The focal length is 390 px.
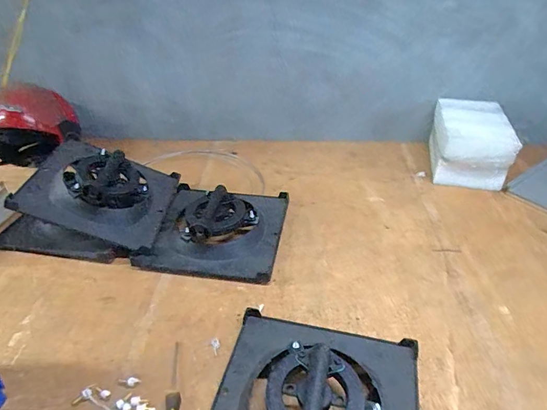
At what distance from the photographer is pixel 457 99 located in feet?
3.841

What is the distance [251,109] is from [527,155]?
0.860 m

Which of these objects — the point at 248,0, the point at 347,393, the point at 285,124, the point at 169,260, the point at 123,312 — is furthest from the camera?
the point at 285,124

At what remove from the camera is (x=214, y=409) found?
0.578m

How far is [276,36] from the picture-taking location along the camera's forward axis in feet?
3.713

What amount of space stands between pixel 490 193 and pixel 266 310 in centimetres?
70.3

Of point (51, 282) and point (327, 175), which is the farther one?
point (327, 175)

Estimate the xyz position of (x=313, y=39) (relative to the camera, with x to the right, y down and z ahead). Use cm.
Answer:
(11.6, -47.5, 111.9)

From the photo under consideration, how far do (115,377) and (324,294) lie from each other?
1.297 feet

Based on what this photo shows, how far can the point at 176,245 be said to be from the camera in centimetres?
84.8

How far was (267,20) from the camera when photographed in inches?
43.25

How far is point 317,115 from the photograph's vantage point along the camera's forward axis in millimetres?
1310

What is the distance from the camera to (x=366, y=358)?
2.092 feet

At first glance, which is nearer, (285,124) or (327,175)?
(327,175)

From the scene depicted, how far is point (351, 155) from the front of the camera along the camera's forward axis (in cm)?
125.3

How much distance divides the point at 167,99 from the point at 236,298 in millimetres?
956

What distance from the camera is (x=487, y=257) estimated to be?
0.847 m

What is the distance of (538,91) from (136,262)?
3.894 feet

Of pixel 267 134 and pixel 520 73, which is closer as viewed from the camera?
pixel 520 73

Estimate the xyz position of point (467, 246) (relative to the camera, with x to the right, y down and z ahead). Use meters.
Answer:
(0.436, 0.094, 0.879)

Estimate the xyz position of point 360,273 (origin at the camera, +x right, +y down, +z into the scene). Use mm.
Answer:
(183, 144, 816)

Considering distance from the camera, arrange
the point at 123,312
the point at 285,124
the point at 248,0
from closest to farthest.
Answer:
the point at 123,312, the point at 248,0, the point at 285,124

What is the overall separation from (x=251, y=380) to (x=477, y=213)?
2.290 ft
